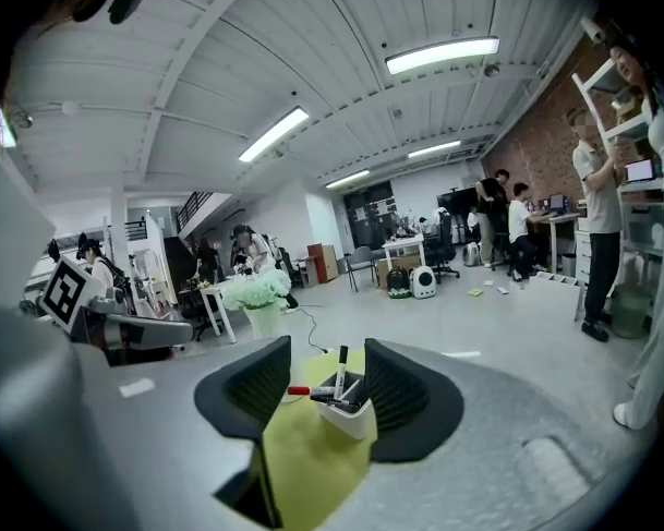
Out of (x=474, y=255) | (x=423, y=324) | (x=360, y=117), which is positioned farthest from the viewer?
(x=474, y=255)

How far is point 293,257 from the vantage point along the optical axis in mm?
4243

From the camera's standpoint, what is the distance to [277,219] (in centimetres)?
419.0

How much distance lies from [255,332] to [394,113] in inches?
132.64

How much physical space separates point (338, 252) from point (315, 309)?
2.590 metres

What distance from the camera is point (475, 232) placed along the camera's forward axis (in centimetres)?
343.7

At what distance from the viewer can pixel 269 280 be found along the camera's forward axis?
28.6 centimetres

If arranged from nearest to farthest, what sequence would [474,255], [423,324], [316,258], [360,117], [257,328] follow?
[257,328] → [423,324] → [360,117] → [474,255] → [316,258]

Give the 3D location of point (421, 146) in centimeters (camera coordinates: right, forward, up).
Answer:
(208.7, 302.1, 271.6)

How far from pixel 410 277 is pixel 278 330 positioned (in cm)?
217.0

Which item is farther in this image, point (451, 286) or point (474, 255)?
point (474, 255)

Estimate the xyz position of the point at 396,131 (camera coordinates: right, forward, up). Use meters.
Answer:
(1.301, 2.590, 2.644)

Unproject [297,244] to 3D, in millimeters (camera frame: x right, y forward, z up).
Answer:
(-896, 4136, 533)

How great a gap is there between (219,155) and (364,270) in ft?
13.127

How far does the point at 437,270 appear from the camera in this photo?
2487mm

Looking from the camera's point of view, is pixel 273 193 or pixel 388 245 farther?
pixel 273 193

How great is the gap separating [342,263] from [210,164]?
3.784 m

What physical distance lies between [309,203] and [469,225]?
4220mm

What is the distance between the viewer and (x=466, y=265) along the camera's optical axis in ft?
8.726

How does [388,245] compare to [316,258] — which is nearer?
[388,245]

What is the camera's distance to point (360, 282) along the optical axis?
338.0cm

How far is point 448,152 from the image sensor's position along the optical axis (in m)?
3.233

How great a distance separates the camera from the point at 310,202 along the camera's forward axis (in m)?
3.929
